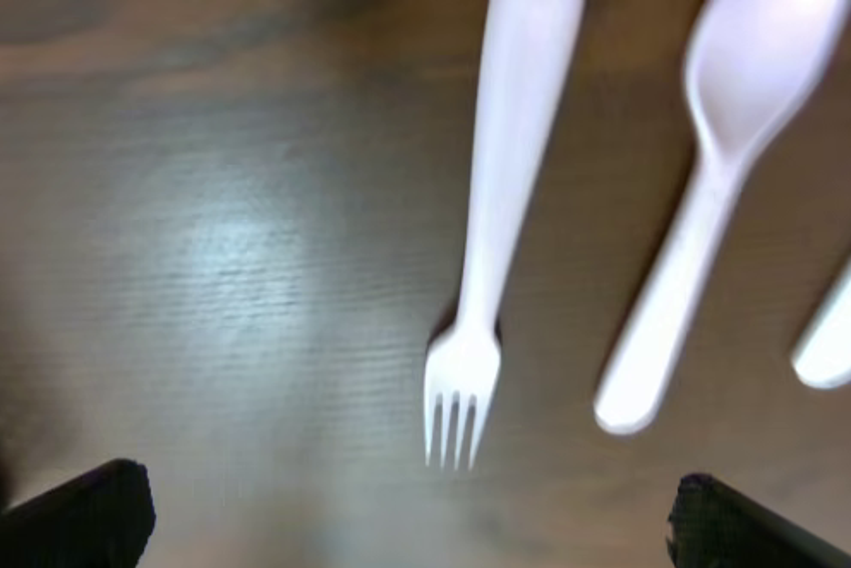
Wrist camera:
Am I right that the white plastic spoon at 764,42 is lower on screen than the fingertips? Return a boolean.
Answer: false
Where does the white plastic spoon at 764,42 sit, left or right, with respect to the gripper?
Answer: right
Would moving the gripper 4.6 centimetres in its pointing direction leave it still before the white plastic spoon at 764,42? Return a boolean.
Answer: true
